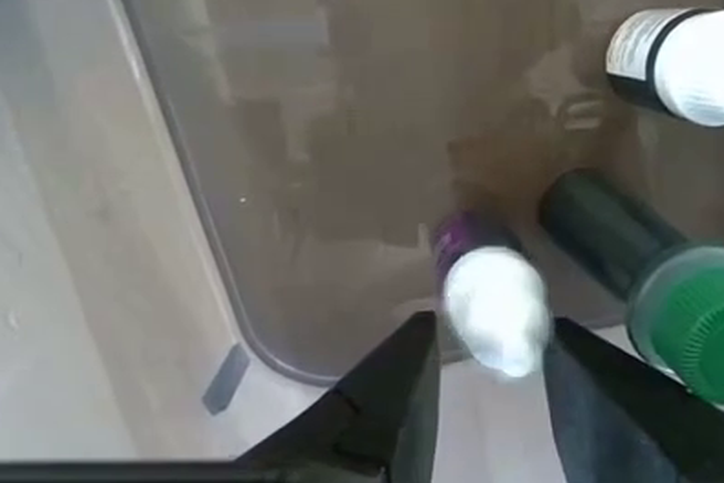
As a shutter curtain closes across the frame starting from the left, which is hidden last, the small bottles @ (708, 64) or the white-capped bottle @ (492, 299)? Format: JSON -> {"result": "the small bottles"}
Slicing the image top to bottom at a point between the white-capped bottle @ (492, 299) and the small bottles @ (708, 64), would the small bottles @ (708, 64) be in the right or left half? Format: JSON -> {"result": "right"}
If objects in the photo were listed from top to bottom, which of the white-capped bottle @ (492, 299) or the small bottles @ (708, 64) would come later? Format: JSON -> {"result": "the white-capped bottle"}
